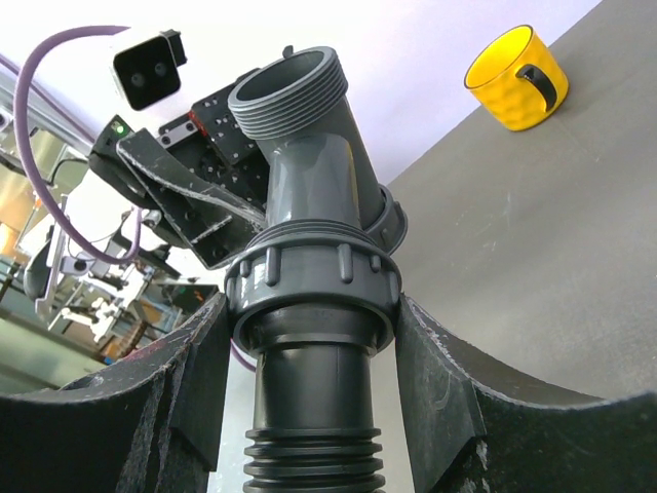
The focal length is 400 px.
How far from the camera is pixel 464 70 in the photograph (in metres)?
0.614

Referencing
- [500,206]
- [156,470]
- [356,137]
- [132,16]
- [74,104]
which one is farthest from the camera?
[74,104]

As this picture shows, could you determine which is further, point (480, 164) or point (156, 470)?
point (480, 164)

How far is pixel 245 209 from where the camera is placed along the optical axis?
8.74 inches

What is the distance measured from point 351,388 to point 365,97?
0.606 meters

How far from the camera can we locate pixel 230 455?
24.12 inches

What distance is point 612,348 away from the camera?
0.907 feet

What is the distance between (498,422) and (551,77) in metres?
0.485

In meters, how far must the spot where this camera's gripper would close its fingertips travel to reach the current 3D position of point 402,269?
0.393

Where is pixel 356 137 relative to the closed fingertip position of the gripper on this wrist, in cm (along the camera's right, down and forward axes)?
(1.7, -7.5, 4.6)

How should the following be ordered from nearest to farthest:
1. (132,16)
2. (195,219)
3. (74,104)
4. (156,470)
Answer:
(156,470) < (195,219) < (132,16) < (74,104)

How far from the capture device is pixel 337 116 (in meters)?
0.184

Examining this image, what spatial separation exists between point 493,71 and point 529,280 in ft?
0.892

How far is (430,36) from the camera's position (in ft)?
1.938

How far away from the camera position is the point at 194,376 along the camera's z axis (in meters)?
0.091

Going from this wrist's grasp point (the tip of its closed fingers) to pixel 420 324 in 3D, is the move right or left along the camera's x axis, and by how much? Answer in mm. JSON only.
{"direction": "right", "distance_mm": 30}

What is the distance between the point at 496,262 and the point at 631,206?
12.2 cm

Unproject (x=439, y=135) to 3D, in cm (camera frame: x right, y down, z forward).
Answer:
(19.0, -19.5, 68.3)

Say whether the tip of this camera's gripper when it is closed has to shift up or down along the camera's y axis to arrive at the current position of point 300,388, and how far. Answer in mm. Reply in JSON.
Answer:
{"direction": "down", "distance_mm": 23}

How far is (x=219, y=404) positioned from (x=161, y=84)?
0.245 meters

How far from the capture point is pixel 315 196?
0.161 metres

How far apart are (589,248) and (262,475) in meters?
0.328

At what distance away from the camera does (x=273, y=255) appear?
5.29 inches

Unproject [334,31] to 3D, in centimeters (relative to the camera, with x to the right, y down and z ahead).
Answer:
(0.9, -32.8, 59.9)

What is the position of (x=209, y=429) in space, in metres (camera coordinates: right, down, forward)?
(-0.030, 0.046, 0.102)

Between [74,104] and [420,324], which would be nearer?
[420,324]

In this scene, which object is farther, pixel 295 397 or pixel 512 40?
pixel 512 40
